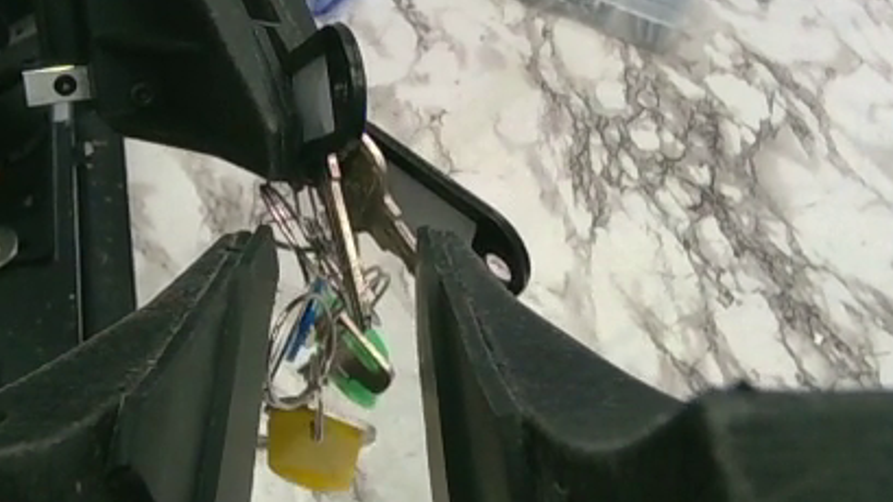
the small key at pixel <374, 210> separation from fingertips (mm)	19
